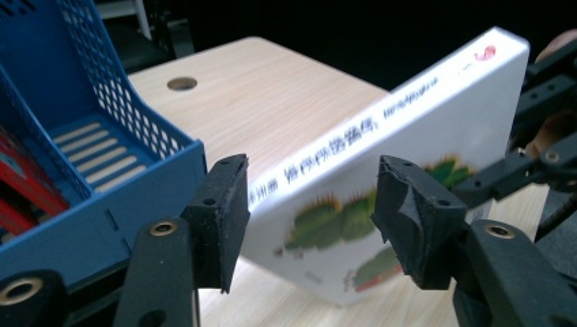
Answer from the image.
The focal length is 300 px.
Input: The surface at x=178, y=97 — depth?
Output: 0.464 m
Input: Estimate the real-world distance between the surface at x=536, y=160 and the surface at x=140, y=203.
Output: 0.249 m
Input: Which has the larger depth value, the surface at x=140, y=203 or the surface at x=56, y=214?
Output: The surface at x=56, y=214
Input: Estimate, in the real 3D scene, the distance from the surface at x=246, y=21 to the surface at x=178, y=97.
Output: 1.442 m
